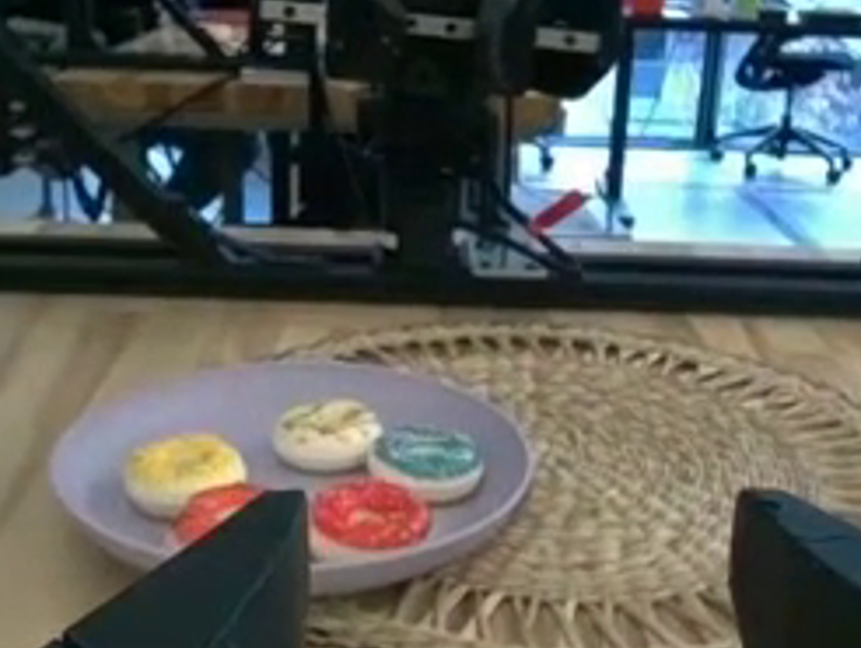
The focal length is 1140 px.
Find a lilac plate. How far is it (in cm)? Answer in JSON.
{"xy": [225, 401], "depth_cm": 54.9}
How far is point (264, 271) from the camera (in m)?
0.756
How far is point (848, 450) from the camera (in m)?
0.567
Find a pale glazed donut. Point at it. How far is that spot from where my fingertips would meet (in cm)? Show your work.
Where the fingertips would meet: pixel (546, 552), depth ≈ 10.9 cm
Pale glazed donut: pixel (327, 432), depth ≈ 50.5 cm
Ahead = object depth - fingertip depth = 50.5 - 10.9 = 39.6 cm
Right of the fingertips ≈ -5.9 cm
Down from the fingertips ≈ 1.4 cm
Straight-line distance = √(ahead² + right² + down²) = √(39.6² + (-5.9)² + 1.4²) = 40.1 cm
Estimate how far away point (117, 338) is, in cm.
68.5
